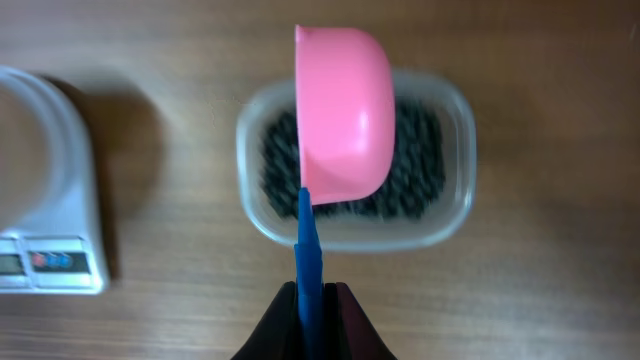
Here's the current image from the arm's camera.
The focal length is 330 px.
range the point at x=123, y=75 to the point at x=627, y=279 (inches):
19.3
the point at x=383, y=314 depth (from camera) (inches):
12.0
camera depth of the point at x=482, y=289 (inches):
11.5
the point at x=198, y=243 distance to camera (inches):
12.6
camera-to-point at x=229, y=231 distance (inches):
12.4
